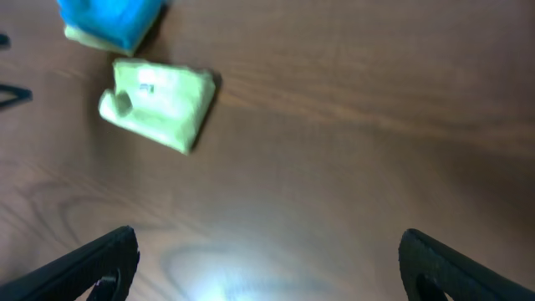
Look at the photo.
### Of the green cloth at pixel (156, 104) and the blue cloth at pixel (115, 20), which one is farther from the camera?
the blue cloth

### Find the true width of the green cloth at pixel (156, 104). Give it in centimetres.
10.4 cm

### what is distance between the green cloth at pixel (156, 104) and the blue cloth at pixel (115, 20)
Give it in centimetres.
18.3 cm

